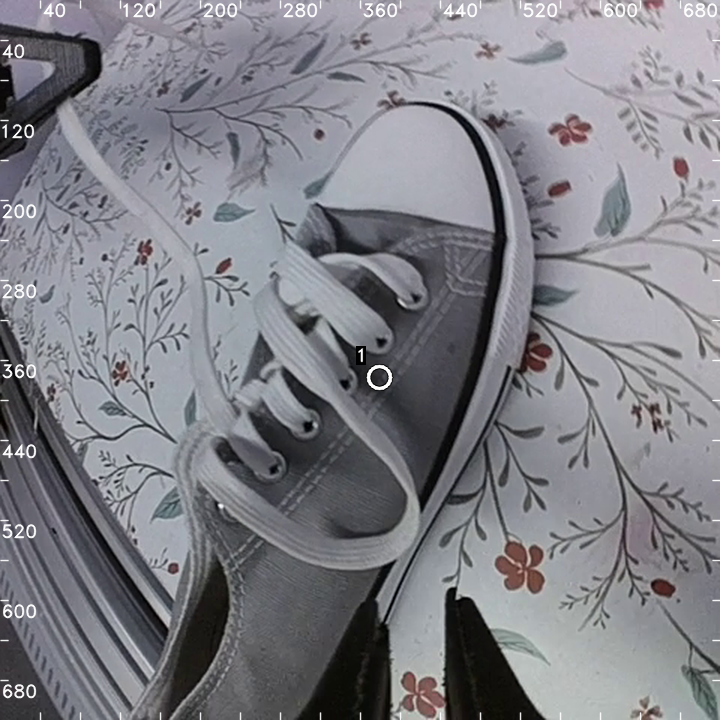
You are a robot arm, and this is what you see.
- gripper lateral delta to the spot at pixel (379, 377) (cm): 1.0 to the left
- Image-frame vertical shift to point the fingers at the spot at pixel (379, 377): up
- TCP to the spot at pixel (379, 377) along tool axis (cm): 7.0
